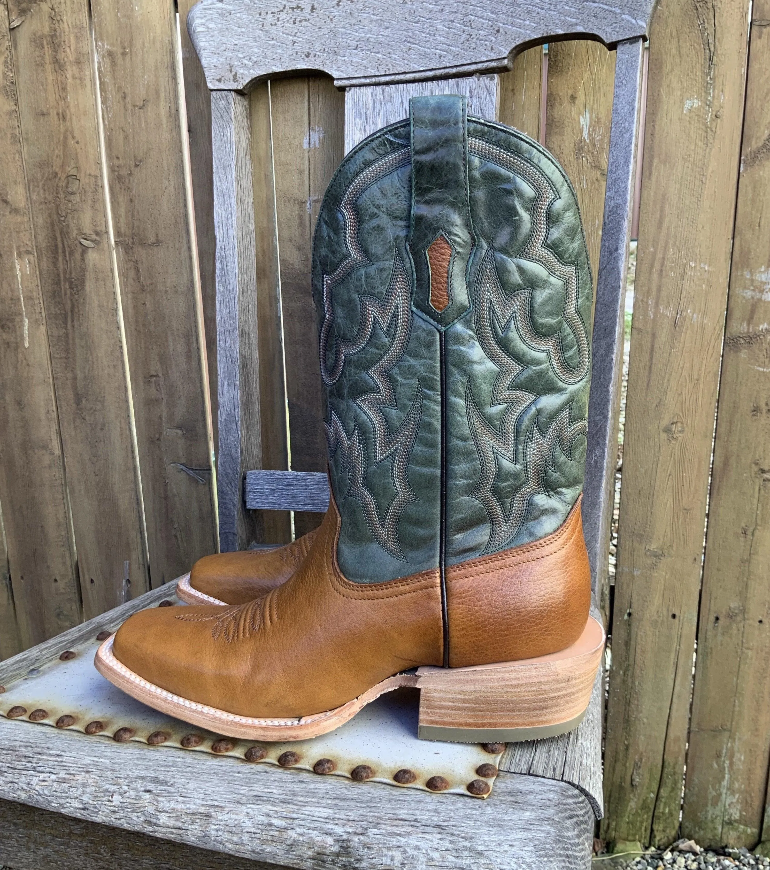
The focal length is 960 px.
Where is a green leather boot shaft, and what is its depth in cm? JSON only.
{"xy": [483, 326], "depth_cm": 55.8}
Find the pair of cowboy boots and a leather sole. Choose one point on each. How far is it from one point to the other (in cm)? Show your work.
Pair of cowboy boots: pixel (417, 466), depth ≈ 57.6 cm
Leather sole: pixel (442, 697), depth ≈ 56.9 cm
Gap across the image ≈ 13.7 cm
Depth gap = 57.6 - 56.9 = 0.7 cm
Distance = √(gap across the image² + depth gap²) = √(13.7² + 0.7²) = 13.7 cm
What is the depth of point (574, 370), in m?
0.586
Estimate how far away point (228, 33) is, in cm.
79.9
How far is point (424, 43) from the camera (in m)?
0.743
